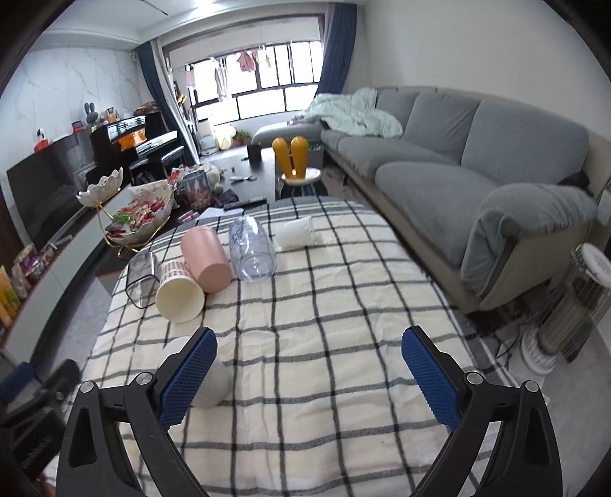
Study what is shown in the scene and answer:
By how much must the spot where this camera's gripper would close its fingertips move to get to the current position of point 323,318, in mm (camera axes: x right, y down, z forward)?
(17, 35, 168)

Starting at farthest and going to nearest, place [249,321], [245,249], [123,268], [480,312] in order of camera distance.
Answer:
1. [480,312]
2. [123,268]
3. [245,249]
4. [249,321]

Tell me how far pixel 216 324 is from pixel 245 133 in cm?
464.9

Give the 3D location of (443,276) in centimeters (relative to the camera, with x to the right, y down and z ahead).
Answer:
(45.6, 4.6, 70.4)

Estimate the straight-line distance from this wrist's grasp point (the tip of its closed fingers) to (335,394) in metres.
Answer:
0.14

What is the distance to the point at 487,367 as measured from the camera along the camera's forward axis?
0.20 metres

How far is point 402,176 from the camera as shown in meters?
0.90

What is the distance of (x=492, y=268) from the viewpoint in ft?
1.50

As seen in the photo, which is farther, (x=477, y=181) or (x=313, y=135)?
(x=313, y=135)

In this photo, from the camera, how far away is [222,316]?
314mm

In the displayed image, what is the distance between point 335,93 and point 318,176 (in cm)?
223.7

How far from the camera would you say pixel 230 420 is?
198 millimetres

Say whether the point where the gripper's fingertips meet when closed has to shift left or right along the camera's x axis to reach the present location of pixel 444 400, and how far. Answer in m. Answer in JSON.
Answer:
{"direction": "right", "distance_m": 0.046}

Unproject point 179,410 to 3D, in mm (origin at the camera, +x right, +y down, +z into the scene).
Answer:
(-47, 53, 63)

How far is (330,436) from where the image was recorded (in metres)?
0.18

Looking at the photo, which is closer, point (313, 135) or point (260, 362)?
point (260, 362)

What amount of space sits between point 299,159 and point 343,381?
1275mm

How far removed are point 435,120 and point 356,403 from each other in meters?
1.75

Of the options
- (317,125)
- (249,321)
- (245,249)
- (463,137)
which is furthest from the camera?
(317,125)

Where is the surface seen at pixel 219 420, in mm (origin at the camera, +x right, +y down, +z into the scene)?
(-96, 168, 197)

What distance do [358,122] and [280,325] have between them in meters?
2.05

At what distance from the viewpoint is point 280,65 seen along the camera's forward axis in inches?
124.79

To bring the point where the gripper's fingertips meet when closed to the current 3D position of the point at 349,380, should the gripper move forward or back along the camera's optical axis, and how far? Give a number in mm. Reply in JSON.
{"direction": "forward", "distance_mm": 99}

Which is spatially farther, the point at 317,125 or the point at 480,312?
the point at 317,125

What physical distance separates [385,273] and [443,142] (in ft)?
4.62

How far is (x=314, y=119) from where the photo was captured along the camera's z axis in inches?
87.13

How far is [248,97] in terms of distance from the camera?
3.57 m
